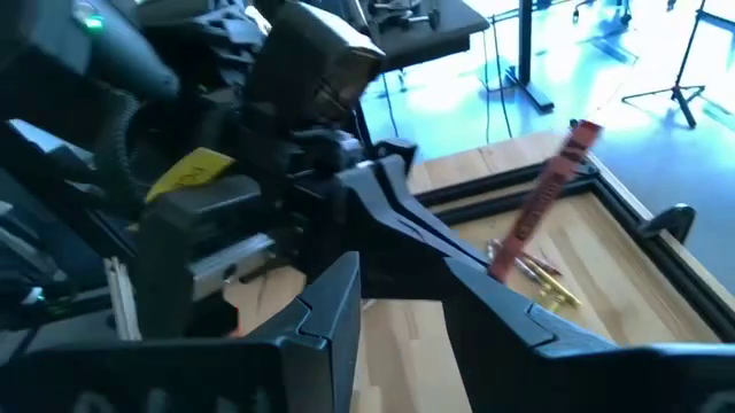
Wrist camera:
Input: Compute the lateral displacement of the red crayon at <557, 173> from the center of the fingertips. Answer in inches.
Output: 2.3 in right.
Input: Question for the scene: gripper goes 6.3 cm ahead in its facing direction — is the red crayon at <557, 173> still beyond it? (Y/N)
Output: N.
